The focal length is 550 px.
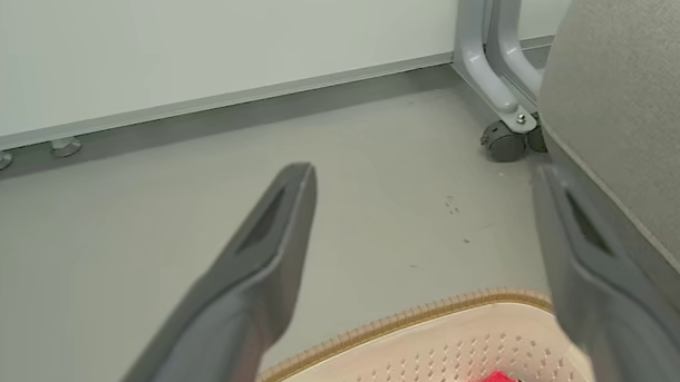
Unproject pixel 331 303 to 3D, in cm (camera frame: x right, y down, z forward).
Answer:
(-0.6, 12.4, 62.2)

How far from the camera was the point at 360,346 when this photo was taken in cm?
42.5

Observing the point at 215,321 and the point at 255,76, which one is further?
the point at 255,76

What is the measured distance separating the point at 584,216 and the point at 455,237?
603 mm

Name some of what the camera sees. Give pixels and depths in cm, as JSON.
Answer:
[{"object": "basket", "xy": [387, 369], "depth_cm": 45.2}]

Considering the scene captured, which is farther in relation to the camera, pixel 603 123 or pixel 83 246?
pixel 83 246

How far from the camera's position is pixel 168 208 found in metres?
0.74

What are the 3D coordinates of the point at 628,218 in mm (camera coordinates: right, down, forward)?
(297, 29, 533)

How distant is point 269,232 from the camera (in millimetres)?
92

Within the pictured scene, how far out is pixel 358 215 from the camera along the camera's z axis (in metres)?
0.71

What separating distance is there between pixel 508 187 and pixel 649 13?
12.33 inches

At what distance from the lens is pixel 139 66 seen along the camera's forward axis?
720mm

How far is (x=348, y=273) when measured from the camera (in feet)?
2.13

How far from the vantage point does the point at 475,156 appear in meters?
0.78

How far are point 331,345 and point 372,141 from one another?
443 millimetres

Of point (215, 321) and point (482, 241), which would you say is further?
point (482, 241)

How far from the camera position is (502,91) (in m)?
0.77

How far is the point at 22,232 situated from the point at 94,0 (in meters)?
0.30
